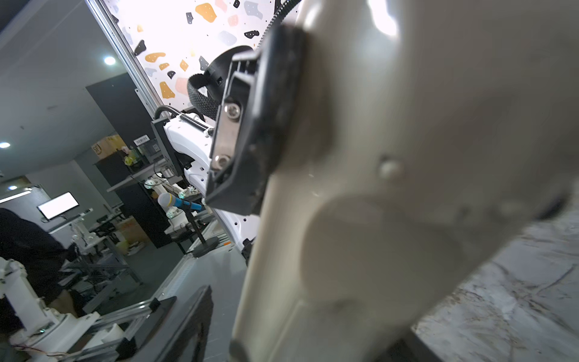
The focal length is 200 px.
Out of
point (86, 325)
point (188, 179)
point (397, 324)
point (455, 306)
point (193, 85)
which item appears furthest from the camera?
point (86, 325)

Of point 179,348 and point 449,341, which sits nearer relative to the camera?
point 179,348

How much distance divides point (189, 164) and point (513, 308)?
0.528 m

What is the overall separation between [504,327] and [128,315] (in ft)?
3.002

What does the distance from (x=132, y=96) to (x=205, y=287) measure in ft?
3.138

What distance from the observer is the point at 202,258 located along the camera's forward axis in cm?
78.7

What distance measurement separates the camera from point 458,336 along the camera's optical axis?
0.263 meters

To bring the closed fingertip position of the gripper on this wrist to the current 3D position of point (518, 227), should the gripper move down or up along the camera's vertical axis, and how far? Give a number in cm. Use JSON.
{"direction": "up", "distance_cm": 4.1}

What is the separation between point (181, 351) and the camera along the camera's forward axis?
0.207 ft

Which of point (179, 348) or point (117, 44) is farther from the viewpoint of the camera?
point (117, 44)

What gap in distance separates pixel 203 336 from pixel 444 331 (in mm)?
341

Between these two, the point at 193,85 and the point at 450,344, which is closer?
the point at 193,85

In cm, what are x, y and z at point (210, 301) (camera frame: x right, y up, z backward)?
(-3.2, -4.9, -8.7)

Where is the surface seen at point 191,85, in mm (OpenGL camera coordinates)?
(-93, 87, -203)

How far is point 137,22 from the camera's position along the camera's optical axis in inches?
24.24

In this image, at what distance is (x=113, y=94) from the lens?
781 mm

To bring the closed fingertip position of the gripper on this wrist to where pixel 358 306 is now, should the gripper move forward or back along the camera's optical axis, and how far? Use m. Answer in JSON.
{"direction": "back", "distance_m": 0.049}

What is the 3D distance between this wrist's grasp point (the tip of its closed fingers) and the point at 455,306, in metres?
0.338

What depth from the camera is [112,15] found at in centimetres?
61.7

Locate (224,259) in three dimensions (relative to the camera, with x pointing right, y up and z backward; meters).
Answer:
(-0.209, -0.261, -0.703)

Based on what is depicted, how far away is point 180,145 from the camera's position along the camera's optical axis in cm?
33.5

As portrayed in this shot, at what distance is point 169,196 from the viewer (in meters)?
0.811

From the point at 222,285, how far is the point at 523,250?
63.8 centimetres

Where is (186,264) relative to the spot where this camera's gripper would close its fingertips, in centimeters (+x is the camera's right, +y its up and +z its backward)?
(-39.0, -26.6, -71.3)

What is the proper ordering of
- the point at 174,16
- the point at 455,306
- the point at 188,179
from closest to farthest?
the point at 455,306 < the point at 188,179 < the point at 174,16

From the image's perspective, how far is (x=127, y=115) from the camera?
81.3 centimetres

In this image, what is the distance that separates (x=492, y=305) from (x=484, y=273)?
0.052m
